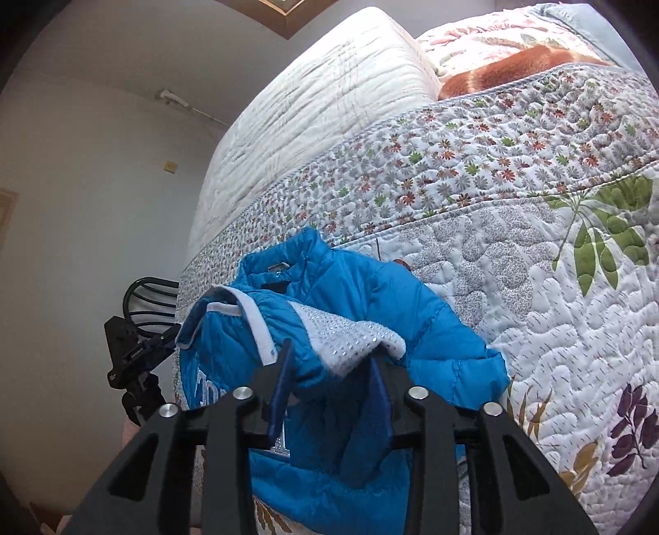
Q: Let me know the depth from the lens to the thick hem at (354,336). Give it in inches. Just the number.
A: 4.7
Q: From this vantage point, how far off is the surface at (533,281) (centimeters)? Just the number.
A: 14.0
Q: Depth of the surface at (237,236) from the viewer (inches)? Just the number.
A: 19.8
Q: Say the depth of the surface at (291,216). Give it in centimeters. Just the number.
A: 35.7
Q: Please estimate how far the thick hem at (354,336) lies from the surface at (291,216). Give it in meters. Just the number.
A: 0.275
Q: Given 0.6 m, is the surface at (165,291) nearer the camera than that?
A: no
